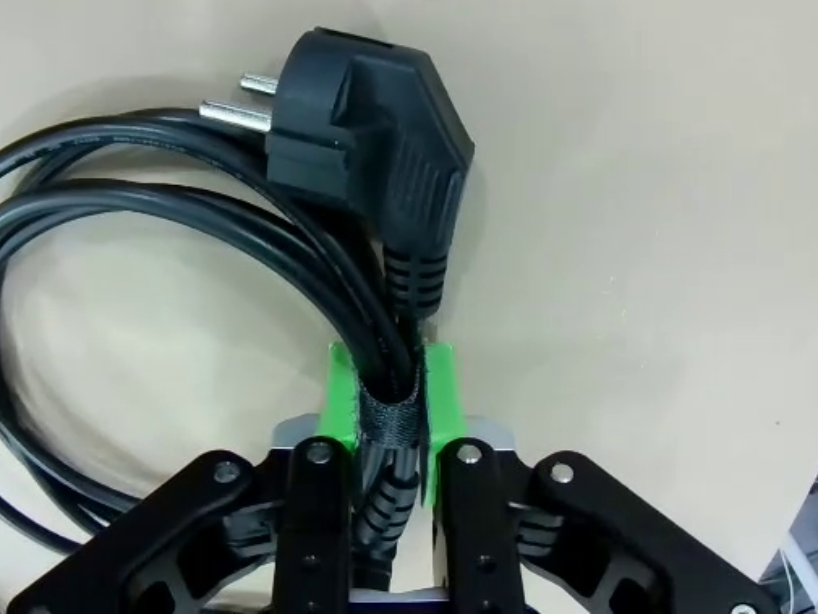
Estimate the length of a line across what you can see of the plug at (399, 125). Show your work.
Physical span ~ 3.5 cm
Edge pixels: (323, 203), (443, 82)
Span in pixels = sqrt((443 - 323)**2 + (203 - 82)**2) = 170 px
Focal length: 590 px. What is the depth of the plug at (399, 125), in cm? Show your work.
Distance = focal length * physical span / span in pixels = 590 * 3.5 / 170 = 12.1 cm
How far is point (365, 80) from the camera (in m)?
0.11
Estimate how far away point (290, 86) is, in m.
0.11
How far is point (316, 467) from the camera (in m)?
0.10
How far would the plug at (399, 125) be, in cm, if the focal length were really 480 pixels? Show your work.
Distance = focal length * physical span / span in pixels = 480 * 3.5 / 170 = 9.9 cm
